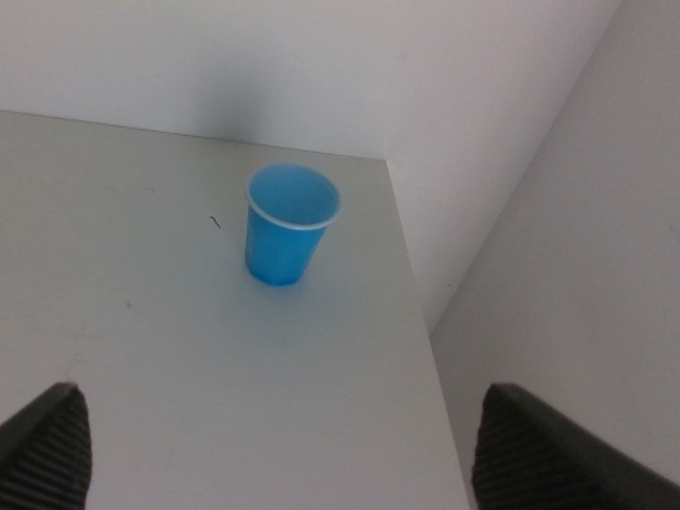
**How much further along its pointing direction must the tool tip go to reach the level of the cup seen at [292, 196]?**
About 15.1 inches.

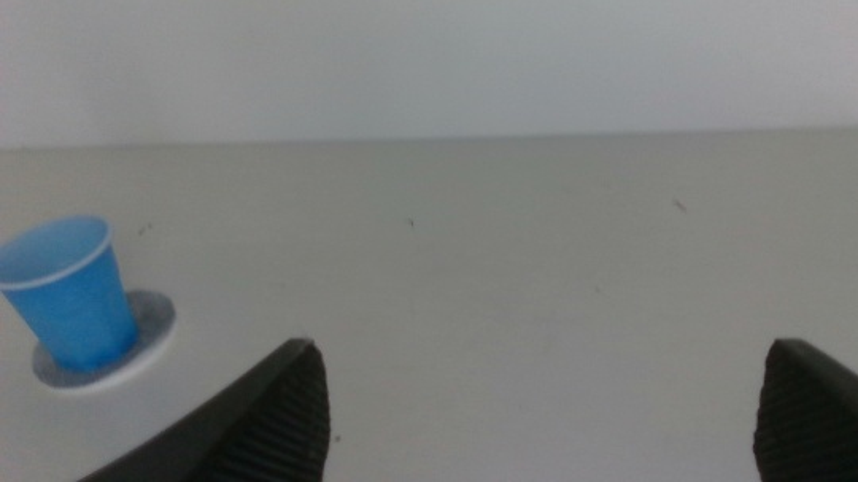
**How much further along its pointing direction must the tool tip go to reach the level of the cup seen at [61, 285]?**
About 10.1 inches.

